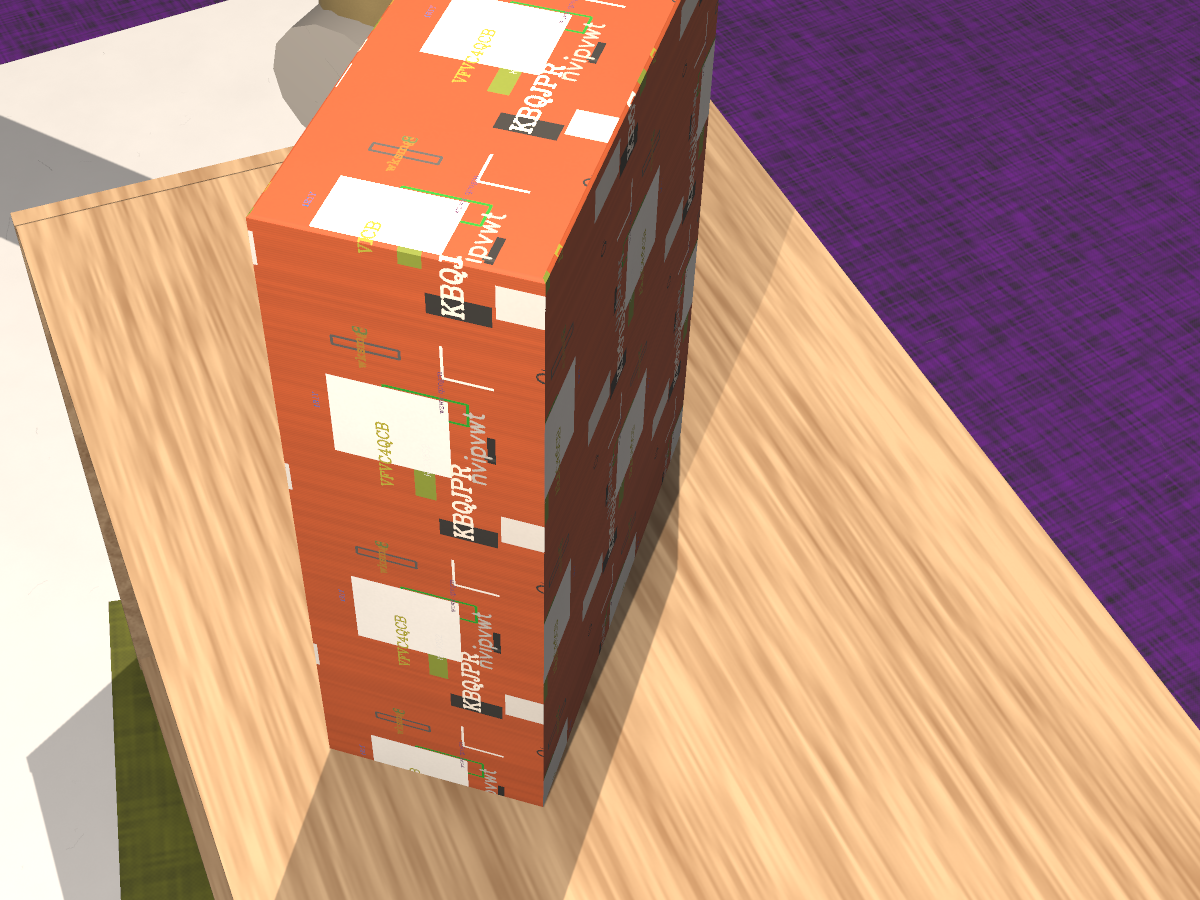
how far between the box at column 483, row 361 and the surface at column 94, row 734
[inches] No need to be exact.
22 inches
Quick sanity check: the box at column 483, row 361 more than 10 inches out from the camera?
Yes
Depth of the surface at column 1021, row 429 from the viewer? [inches] No need to be exact.
Close to 76 inches.
How much depth separates the surface at column 287, row 671 from the surface at column 698, row 286? [inches] No need to be exact.
Close to 5 inches.
